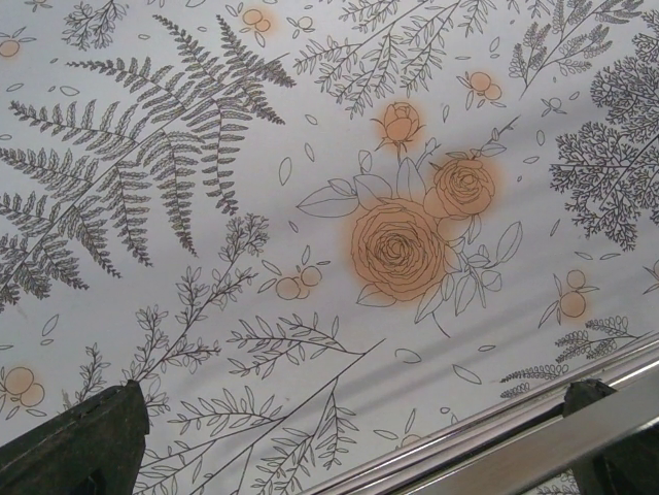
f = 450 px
> what is the distance from camera to pixel (477, 59) minus the distance to pixel (132, 456)
Report lengths in centimetres.
11.5
> Estimate the camera's range to pixel (405, 125). Report lengths in centimetres.
19.7
> From where this photo was taken, how far away is pixel (64, 453) (centimetres)?
7.1
> Work out how far pixel (235, 33) is from the camera's viewpoint. Report lengths in centimetres.
20.2
> What depth would a depth sensor at the camera report for pixel (583, 58) (centimetres)?
20.9
> How far away does pixel (504, 251) sit from the point where this was shot (centimetres)?
18.7
> How far off is pixel (235, 33) from pixel (504, 251) (centimetres)?
15.4
